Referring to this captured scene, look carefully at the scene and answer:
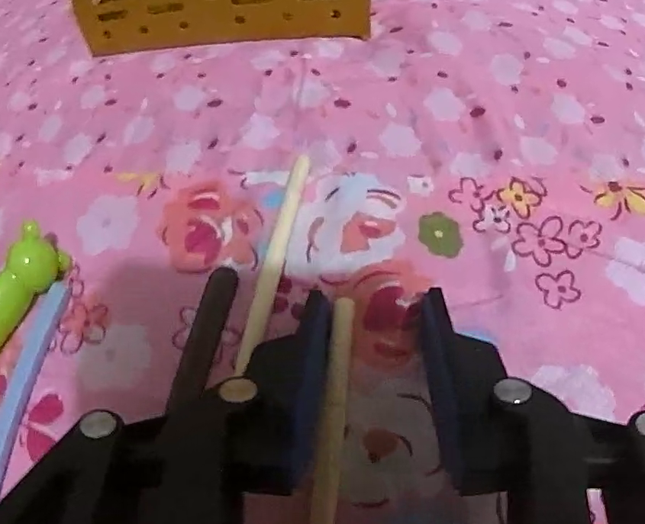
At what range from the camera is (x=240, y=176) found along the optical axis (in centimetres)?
15.9

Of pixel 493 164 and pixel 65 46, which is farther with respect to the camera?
pixel 65 46

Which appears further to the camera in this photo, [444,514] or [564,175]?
[564,175]

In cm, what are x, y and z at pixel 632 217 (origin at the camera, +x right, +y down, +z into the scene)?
(10.4, -1.1, 13.4)

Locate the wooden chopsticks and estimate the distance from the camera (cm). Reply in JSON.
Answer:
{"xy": [330, 443], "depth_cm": 11.4}

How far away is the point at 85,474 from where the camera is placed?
0.06 m

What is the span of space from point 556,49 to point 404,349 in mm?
159

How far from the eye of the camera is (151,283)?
141 mm

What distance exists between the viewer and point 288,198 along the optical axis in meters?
0.15

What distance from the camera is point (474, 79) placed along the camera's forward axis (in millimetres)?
174

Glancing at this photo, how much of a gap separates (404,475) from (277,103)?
13.9 centimetres

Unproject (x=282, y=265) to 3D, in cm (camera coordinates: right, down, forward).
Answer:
(-1.2, 0.1, 13.9)

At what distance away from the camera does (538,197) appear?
143 millimetres

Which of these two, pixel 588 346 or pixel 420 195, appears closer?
pixel 588 346

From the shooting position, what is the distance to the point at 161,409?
121 mm

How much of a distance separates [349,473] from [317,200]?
8.5 cm

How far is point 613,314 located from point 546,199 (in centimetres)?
4.6

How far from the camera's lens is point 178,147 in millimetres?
169

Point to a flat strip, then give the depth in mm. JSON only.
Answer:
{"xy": [20, 390], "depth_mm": 121}
